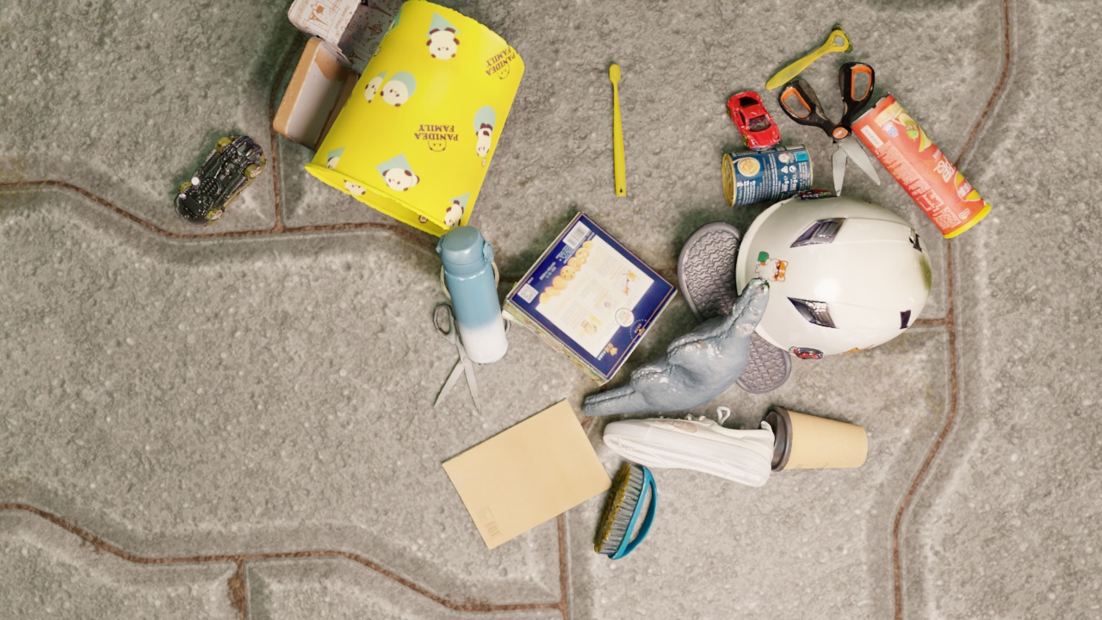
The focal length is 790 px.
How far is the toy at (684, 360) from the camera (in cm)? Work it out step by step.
Edges: (585, 414), (769, 284)
Real size parallel to the image plane ≈ 30.5 cm
Size in pixels = √((769 − 585)² + (414 − 284)²) = 225 px
Depth = focal length × real size ÷ size in pixels = 790 × 30.5 ÷ 225 = 107.1 cm
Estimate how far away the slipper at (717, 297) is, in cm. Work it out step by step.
Edges: (698, 228), (764, 393)
Real size parallel to the image plane ≈ 25.3 cm
Size in pixels = √((764 − 698)² + (393 − 228)²) = 178 px
Depth = focal length × real size ÷ size in pixels = 790 × 25.3 ÷ 178 = 112.3 cm
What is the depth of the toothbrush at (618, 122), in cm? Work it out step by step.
Edges: (613, 62), (620, 197)
Real size parallel to the image plane ≈ 19.6 cm
Size in pixels = √((620 − 613)² + (197 − 62)²) = 135 px
Depth = focal length × real size ÷ size in pixels = 790 × 19.6 ÷ 135 = 114.7 cm
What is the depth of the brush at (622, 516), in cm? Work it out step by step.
Edges: (644, 466), (612, 559)
Real size parallel to the image plane ≈ 14.3 cm
Size in pixels = √((644 − 612)² + (559 − 466)²) = 98 px
Depth = focal length × real size ÷ size in pixels = 790 × 14.3 ÷ 98 = 115.3 cm
